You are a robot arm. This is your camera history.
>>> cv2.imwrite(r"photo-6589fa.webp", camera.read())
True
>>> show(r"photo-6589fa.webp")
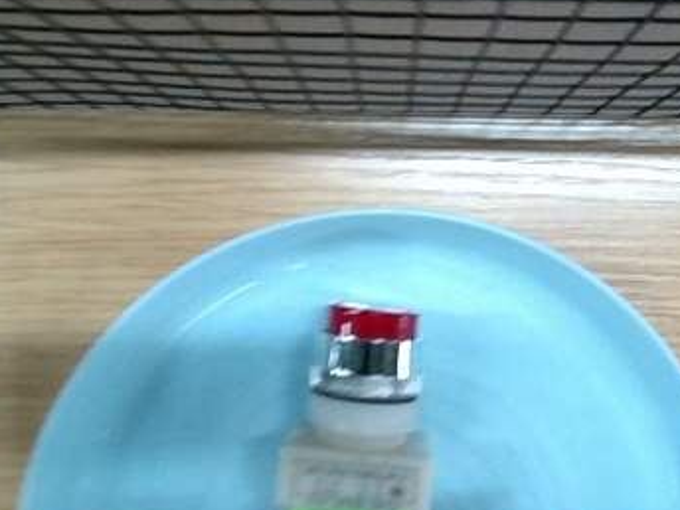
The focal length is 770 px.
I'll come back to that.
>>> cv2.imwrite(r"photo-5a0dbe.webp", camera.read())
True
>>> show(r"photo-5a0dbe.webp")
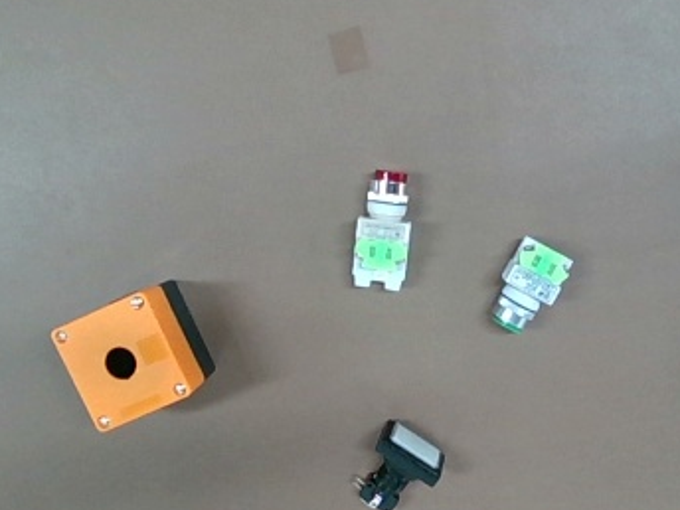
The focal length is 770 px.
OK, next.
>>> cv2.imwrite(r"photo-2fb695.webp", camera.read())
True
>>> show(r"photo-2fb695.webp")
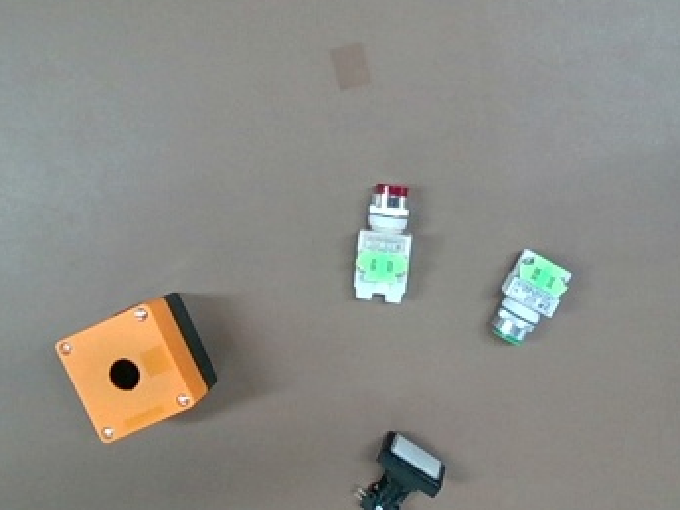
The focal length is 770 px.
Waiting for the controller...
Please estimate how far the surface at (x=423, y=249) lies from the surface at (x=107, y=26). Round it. 28 centimetres
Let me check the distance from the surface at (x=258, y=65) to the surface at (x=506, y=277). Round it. 24 centimetres
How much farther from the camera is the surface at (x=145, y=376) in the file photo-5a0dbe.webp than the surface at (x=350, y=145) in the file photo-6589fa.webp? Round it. 31 centimetres
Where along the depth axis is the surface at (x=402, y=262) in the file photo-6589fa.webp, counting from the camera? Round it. 20 centimetres
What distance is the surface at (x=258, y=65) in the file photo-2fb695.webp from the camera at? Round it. 56 centimetres
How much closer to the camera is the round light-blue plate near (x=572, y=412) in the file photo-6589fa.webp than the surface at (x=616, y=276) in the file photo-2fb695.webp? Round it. 34 centimetres
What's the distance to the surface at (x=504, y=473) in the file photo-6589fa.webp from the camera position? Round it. 20 centimetres
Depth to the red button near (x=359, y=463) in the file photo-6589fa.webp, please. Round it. 18 centimetres
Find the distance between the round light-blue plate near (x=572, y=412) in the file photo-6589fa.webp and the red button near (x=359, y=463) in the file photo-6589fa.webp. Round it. 6 centimetres
